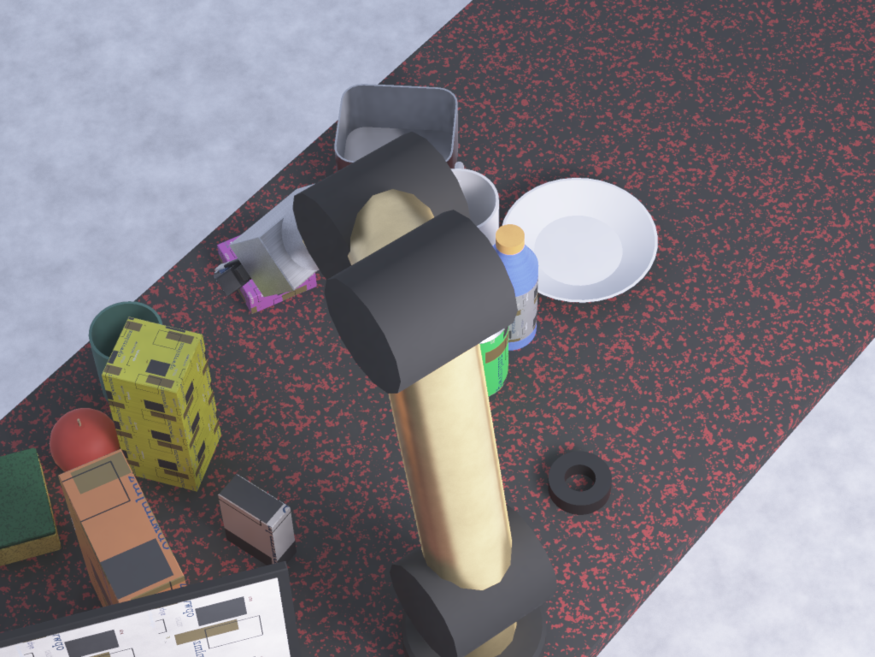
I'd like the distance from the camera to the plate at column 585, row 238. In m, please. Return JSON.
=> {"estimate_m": 2.37}
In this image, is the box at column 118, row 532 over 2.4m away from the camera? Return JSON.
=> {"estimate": false}
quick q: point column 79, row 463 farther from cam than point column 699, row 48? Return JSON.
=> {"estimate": false}
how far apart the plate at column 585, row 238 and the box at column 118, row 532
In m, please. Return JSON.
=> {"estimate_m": 0.69}
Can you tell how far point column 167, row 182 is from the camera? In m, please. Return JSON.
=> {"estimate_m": 3.38}
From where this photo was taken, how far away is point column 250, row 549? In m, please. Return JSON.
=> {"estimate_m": 2.14}
